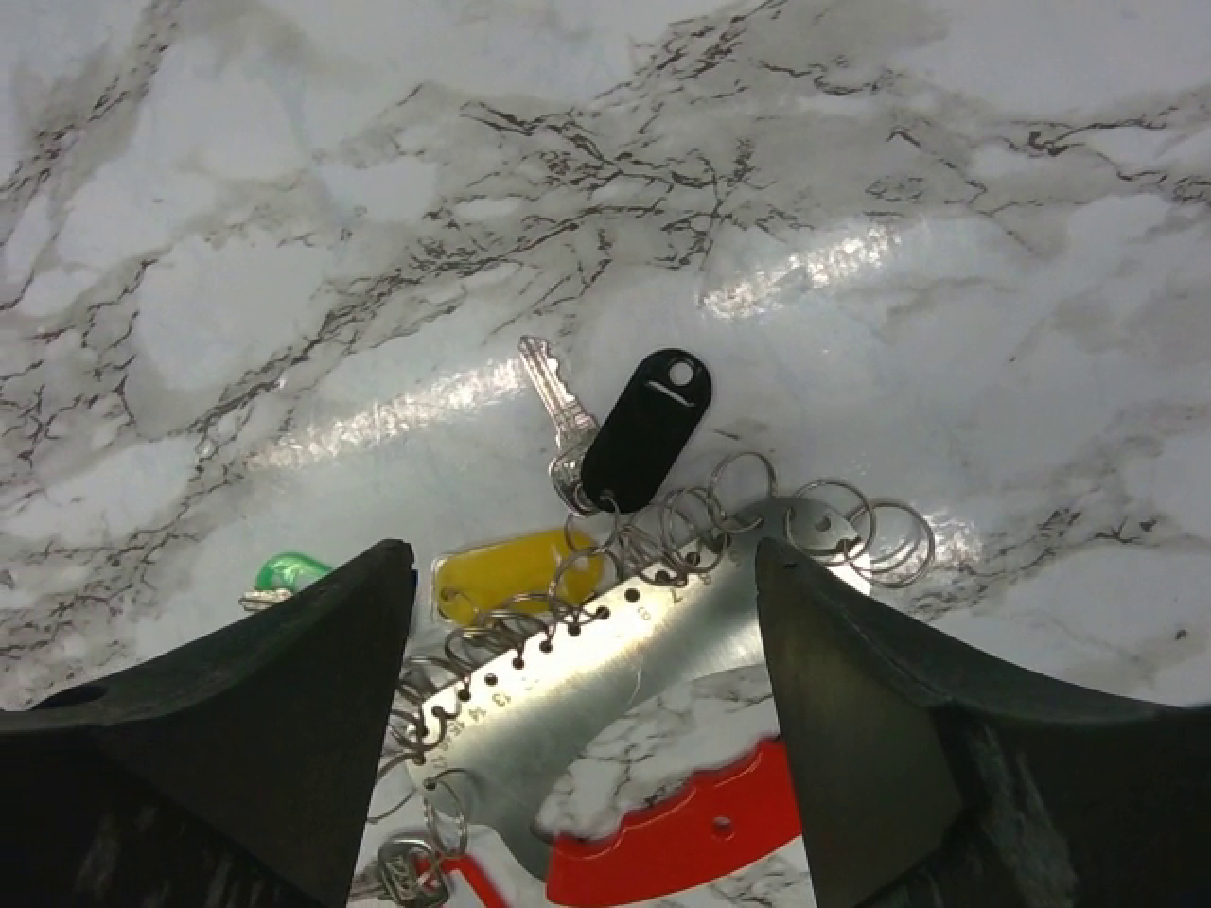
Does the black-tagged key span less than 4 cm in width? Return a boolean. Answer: true
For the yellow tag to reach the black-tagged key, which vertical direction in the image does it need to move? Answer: up
